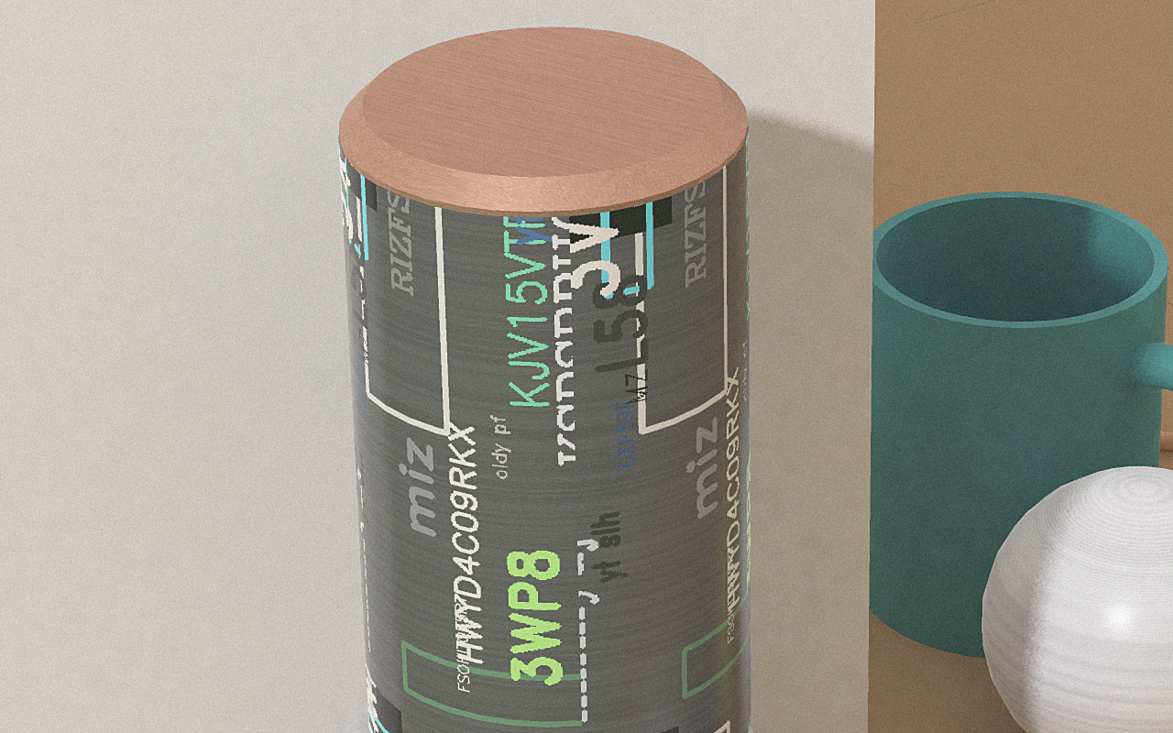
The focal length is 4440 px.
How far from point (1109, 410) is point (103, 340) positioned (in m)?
0.282

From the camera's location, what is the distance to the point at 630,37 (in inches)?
28.94

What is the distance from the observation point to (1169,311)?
1147mm

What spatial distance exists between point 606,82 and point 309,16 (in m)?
0.075

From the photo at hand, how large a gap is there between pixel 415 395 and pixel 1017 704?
0.866ft

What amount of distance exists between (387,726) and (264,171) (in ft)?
0.334

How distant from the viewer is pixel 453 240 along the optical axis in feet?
2.272

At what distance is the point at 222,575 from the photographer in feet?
2.657

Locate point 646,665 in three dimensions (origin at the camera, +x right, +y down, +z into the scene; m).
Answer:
(0.010, 0.049, 0.730)

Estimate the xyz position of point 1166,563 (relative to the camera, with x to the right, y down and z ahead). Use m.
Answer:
(0.120, 0.041, 0.918)

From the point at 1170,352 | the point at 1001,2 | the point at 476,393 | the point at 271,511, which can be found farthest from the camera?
the point at 1001,2

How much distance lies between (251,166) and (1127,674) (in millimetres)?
241

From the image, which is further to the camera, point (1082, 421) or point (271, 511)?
point (1082, 421)

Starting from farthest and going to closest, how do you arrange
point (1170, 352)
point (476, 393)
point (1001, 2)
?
point (1001, 2)
point (1170, 352)
point (476, 393)

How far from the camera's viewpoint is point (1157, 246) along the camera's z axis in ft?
3.256

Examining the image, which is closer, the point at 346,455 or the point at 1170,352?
the point at 346,455

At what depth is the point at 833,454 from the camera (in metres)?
0.875

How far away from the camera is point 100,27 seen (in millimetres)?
750

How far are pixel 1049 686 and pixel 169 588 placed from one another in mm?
212

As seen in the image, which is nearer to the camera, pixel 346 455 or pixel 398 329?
pixel 398 329

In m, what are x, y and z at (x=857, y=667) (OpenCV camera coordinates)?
(0.055, 0.061, 0.902)

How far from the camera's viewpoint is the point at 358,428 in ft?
2.398

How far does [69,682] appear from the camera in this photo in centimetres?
80.2
